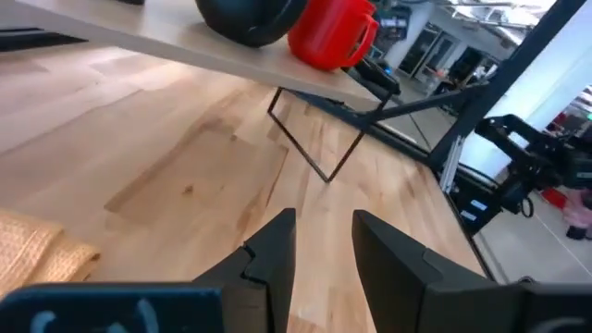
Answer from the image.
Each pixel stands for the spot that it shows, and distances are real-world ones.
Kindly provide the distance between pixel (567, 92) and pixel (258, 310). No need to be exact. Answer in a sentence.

It comes to 346 centimetres.

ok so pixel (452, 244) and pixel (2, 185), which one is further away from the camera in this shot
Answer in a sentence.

Pixel (452, 244) is deeper.

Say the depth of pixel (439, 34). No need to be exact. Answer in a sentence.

It's roughly 346 centimetres from the lens.

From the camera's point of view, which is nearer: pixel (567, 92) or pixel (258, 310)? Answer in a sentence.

The closer one is pixel (258, 310).

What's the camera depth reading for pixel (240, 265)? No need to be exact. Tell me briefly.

7 centimetres.

